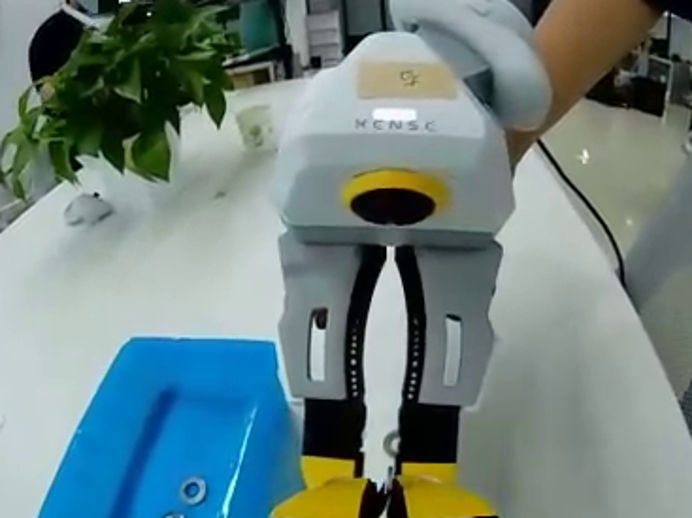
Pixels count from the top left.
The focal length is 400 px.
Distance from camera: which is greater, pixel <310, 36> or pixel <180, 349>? pixel <310, 36>
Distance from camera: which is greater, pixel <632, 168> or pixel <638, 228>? pixel <632, 168>
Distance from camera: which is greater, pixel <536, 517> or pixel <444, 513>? pixel <536, 517>
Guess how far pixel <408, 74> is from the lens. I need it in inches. 3.8
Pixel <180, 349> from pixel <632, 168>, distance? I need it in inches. 124.5
